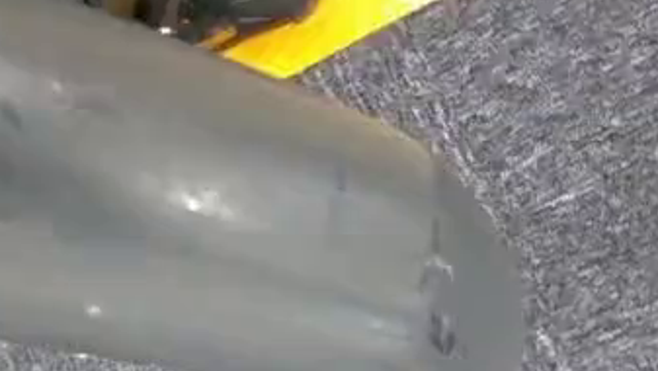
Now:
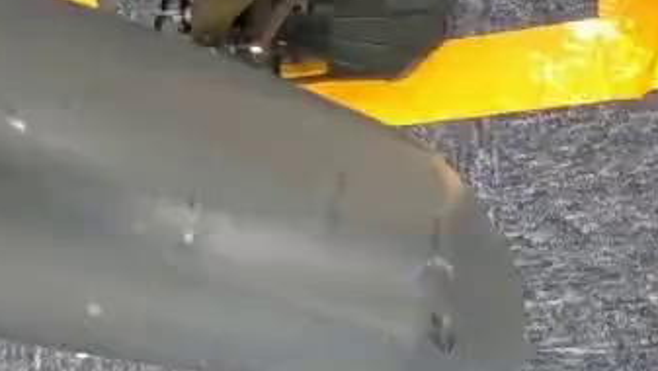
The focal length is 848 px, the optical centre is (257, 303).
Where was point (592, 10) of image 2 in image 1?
out of view
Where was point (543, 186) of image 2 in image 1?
[476, 61]
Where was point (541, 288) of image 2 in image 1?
[511, 153]
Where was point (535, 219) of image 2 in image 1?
[481, 94]
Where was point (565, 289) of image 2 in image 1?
[533, 146]
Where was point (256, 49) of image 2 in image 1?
[166, 31]
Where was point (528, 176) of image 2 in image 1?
[458, 58]
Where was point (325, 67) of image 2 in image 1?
[233, 29]
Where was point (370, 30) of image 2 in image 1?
out of view
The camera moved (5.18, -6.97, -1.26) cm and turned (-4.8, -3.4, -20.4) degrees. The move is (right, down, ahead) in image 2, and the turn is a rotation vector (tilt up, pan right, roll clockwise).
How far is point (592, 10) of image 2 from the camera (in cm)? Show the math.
Same point in image 1: out of view, so can't triangulate
Estimated depth ≈ 59.0 cm
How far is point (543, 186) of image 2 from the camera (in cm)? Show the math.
Same point in image 1: (476, 61)
Lens distortion: small
Corrected for the turn = (476, 61) rotated by (4.8, 3.4, 20.4) degrees = (623, 84)
Shift in y = 84 - 186 = -102 px
Pixels from centre = 84 - 303 = -219 px
Depth = (focal length · move down - pixels from centre · move ahead) / shift = (848 · (-6.97) - (-219) · (-1.26)) / (-102) = (-5910.56 - 275.94) / (-102) = -6186.5 / (-102) = 60.7 cm
